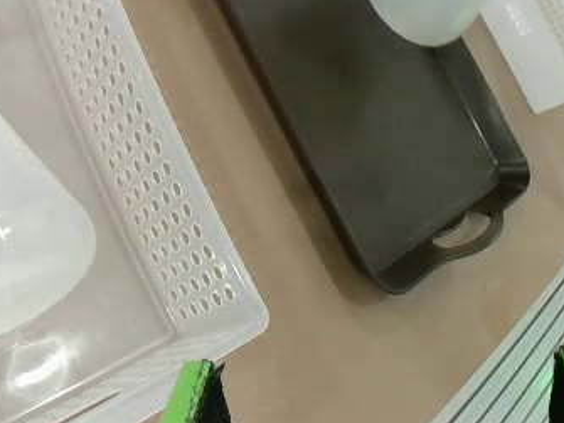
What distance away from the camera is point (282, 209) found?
0.430 meters

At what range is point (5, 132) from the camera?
268 mm

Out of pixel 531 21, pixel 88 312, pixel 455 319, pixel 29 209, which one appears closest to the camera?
pixel 29 209

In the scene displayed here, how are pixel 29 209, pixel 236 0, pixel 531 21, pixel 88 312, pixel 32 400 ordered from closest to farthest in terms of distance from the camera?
pixel 29 209
pixel 32 400
pixel 88 312
pixel 236 0
pixel 531 21

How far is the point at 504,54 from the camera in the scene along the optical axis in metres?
0.712

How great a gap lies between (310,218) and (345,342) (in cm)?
9.3

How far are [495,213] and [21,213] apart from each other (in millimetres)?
445

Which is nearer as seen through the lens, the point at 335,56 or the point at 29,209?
the point at 29,209

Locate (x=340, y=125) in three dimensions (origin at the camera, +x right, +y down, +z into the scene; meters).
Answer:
(0.047, -0.070, 0.491)

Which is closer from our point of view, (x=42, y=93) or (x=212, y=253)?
(x=212, y=253)

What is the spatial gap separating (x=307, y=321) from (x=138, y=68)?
20.4 cm

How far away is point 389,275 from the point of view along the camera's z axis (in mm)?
458

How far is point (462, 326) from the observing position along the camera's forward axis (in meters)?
0.508

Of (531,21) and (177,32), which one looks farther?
(531,21)

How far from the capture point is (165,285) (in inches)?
13.61

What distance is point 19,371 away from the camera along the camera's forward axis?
29.3 cm

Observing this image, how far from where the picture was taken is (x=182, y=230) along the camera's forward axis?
31.9 cm

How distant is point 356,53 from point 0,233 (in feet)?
1.247

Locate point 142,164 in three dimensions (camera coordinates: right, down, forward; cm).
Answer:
(-7.6, -2.5, 32.6)

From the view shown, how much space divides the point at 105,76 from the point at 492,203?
0.403m

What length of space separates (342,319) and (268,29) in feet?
0.767

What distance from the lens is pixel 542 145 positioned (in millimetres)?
701

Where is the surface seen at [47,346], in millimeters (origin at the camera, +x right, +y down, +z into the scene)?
(-127, 72, 307)
